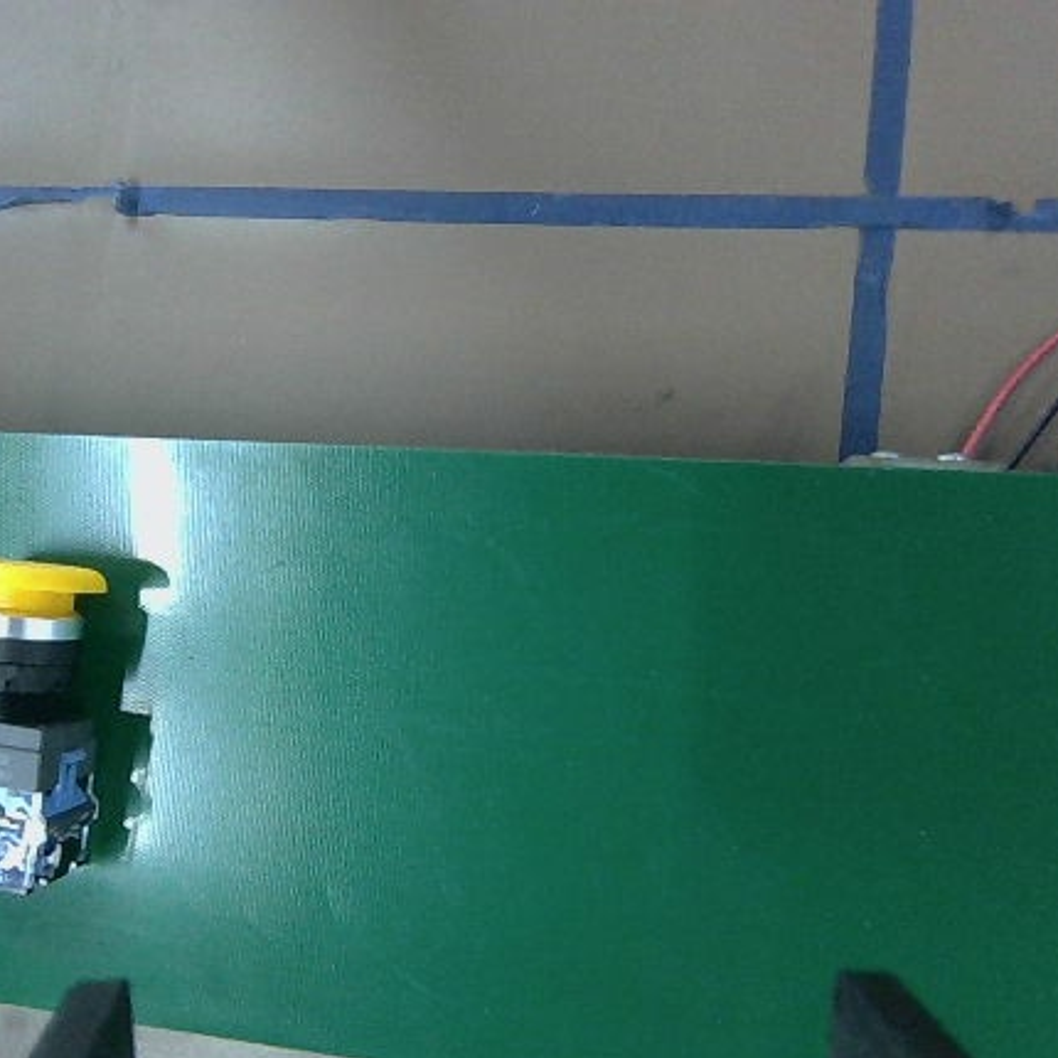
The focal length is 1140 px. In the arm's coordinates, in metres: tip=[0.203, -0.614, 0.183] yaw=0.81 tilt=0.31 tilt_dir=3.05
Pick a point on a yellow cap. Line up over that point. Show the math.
Yellow cap: at (11, 589)
Where the gripper would land: (540, 891)
Error right in the image ≈ -0.127 m
Error up in the image ≈ 0.077 m
Image right, in the arm's axes = (cos(yaw), sin(yaw)) = (cos(0.81), sin(0.81)) = (0.689, 0.724)
Image up, in the arm's axes = (-sin(yaw), cos(yaw)) = (-0.724, 0.689)
Move = error right × image right + error up × image up = -0.127 × (0.689, 0.724) + 0.077 × (-0.724, 0.689) = (-0.143, -0.039) m
Goal = tip + move = (0.203, -0.614) + (-0.143, -0.039) = (0.060, -0.653) m
Distance to move = √((-0.143)² + (-0.039)²) = 0.148 m
Already lined up (within 0.02 m)? 0.148 ≥ 0.02, so no
